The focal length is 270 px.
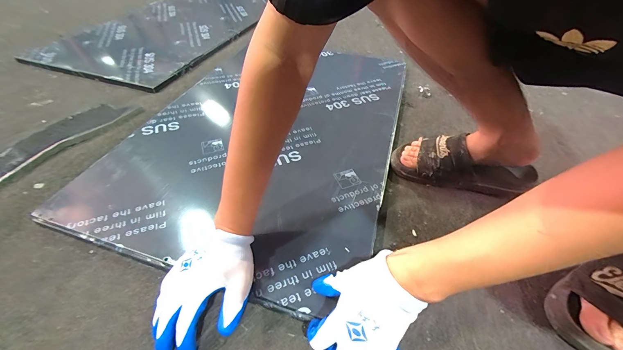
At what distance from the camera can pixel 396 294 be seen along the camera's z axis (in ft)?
0.923

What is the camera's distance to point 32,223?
0.464 meters

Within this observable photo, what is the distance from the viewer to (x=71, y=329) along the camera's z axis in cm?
36.1

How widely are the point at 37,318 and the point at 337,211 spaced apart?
1.497 feet

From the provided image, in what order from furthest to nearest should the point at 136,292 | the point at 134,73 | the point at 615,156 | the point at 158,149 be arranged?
the point at 134,73 → the point at 158,149 → the point at 136,292 → the point at 615,156

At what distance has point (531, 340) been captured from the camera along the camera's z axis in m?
0.361

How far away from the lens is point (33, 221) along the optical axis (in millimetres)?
463

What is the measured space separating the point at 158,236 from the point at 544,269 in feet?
1.599

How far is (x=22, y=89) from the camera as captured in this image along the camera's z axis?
0.740 m

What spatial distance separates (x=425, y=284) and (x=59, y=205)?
1.874ft

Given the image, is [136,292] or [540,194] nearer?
[540,194]

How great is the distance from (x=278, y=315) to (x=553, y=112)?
0.882 m

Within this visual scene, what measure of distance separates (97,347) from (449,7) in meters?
0.601

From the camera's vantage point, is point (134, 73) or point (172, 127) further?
point (134, 73)

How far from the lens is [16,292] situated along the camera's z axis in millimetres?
387

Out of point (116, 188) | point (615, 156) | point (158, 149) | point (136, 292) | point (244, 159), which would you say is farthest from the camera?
point (158, 149)

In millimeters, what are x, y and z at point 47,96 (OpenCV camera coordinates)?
(-724, -215, 734)

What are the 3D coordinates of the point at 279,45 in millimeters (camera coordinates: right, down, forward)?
(-36, -146, 302)

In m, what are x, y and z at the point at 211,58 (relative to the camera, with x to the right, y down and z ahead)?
(-0.339, -0.396, 0.911)

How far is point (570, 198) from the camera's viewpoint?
226mm

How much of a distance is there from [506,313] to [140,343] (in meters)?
0.504

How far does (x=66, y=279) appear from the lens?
1.328ft

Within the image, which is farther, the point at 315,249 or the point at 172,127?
the point at 172,127
